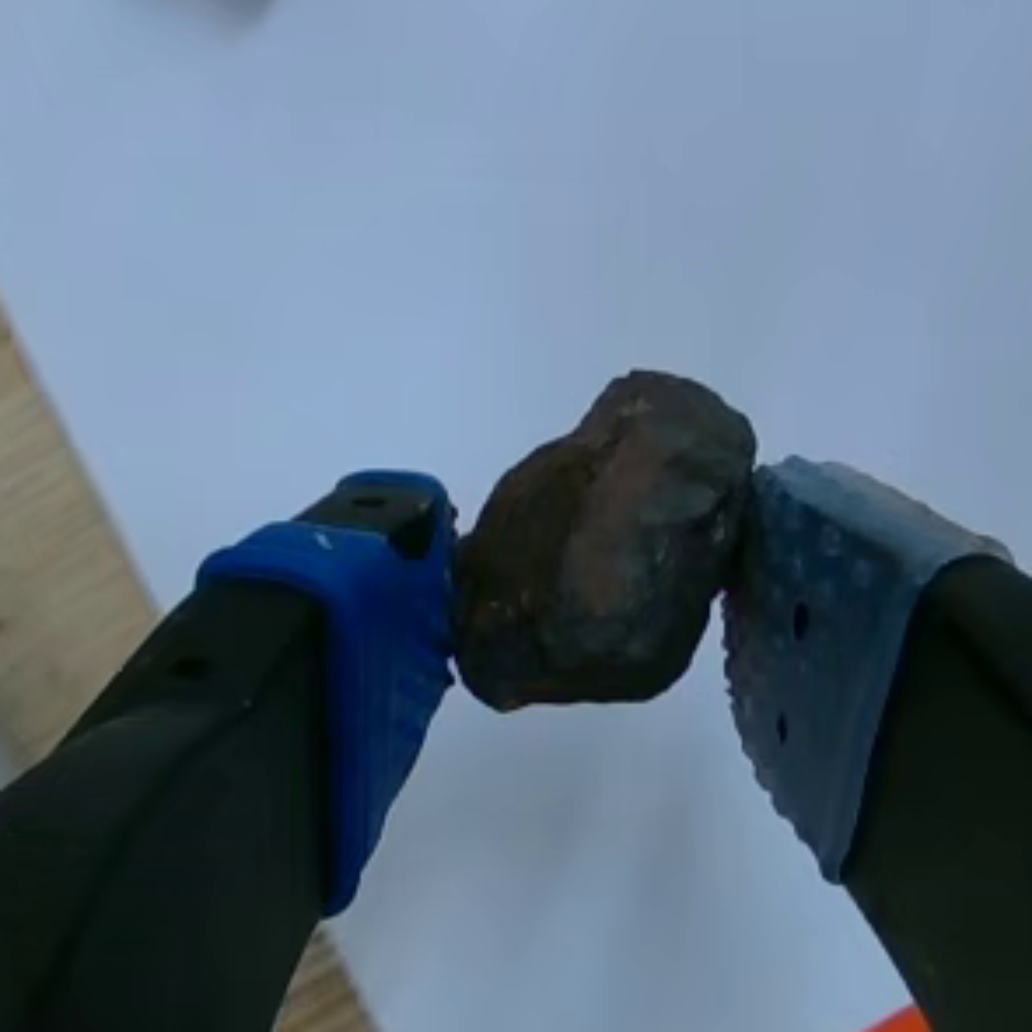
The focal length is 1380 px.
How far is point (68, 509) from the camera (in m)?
0.157
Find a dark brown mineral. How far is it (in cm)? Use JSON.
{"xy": [592, 557], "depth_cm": 12.7}
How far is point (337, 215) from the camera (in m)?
0.156
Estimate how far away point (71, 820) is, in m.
0.085
